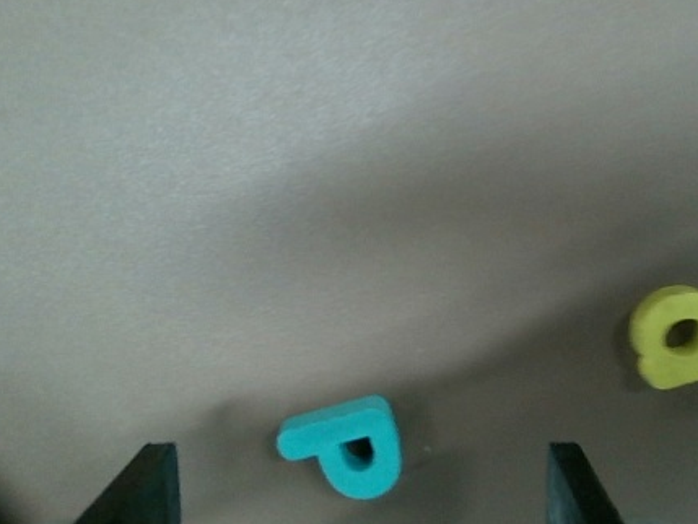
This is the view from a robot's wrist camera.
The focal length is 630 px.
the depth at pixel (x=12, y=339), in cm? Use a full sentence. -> Pixel (x=12, y=339) sits 18.4 centimetres from the camera.
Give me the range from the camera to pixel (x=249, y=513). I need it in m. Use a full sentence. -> Pixel (x=249, y=513) has a depth from the camera of 0.189 metres.
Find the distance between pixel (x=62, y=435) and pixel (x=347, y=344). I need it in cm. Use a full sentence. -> Pixel (x=62, y=435) and pixel (x=347, y=344) sit about 8.5 centimetres from each other.
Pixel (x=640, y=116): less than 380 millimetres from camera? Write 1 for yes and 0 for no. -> 1
